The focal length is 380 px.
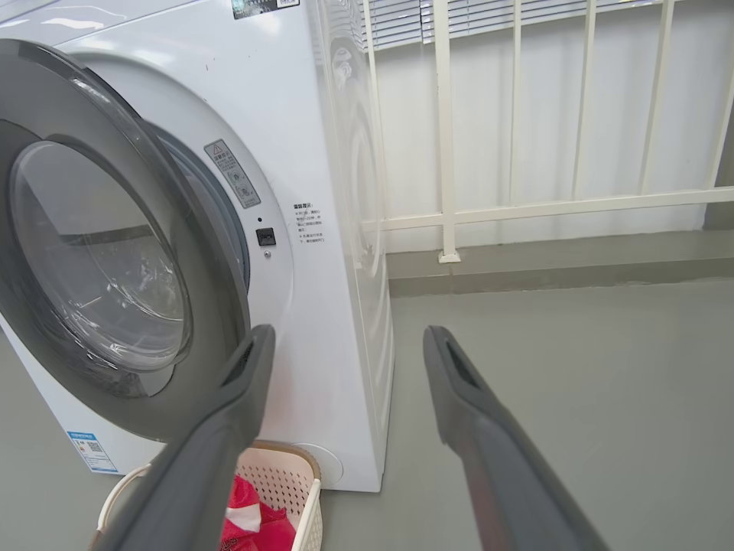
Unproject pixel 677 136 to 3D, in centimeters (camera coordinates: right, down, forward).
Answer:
(89.4, -40.1, 111.9)

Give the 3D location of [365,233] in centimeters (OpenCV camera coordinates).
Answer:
(-0.5, -6.5, 57.0)

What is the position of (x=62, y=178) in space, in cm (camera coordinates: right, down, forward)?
(-36.5, -11.6, 40.9)

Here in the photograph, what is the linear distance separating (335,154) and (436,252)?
914mm

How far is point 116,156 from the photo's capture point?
30.2 cm

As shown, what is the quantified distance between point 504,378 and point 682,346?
1.305 feet

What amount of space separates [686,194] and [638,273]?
25.9 cm

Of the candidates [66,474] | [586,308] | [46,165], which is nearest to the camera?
[46,165]

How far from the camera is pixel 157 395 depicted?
48.9cm

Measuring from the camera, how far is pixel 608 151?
1.150 m

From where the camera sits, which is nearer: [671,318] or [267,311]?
[267,311]

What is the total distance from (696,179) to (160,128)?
1.436 metres

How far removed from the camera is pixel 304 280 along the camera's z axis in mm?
439

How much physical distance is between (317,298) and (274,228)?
9.8 cm

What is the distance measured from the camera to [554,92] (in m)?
1.095

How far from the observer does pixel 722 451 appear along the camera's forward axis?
596mm

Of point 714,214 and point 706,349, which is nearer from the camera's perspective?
point 706,349

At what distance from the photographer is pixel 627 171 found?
1.168 m

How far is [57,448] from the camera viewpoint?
753 millimetres

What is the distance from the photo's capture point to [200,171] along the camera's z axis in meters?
0.415

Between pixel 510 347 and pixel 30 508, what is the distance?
41.41 inches

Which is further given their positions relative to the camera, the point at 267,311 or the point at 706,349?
the point at 706,349

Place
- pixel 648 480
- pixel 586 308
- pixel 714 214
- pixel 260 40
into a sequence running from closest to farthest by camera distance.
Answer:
pixel 260 40 < pixel 648 480 < pixel 586 308 < pixel 714 214
